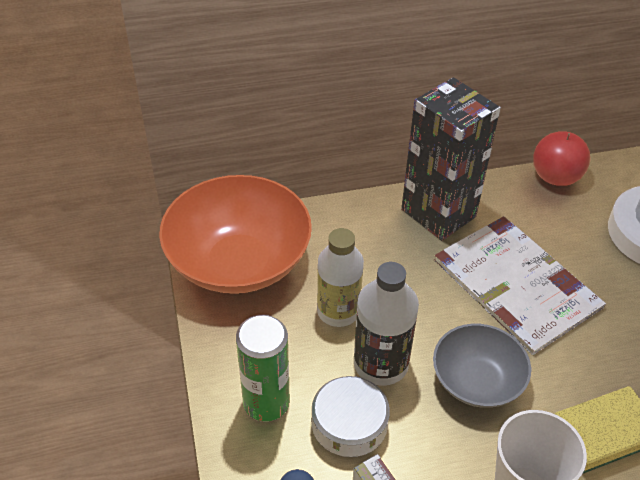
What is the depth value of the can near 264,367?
~83.4 cm
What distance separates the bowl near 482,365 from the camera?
~96.8 cm
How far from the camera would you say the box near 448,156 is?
~100.2 cm
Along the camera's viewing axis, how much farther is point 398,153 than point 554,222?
~40.7 cm
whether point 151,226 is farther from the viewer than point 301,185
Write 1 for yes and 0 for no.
1
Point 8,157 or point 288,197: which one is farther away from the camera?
point 8,157
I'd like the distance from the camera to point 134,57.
~125.8 cm
